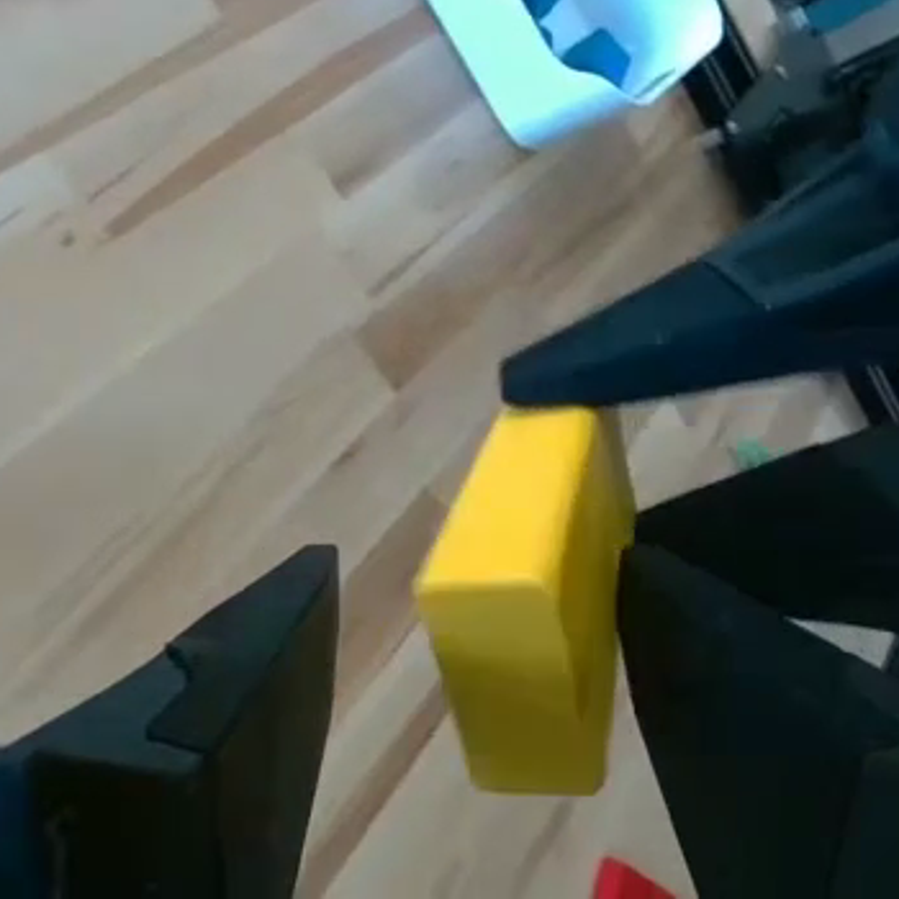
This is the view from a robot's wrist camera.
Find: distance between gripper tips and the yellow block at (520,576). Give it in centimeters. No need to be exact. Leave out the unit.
3
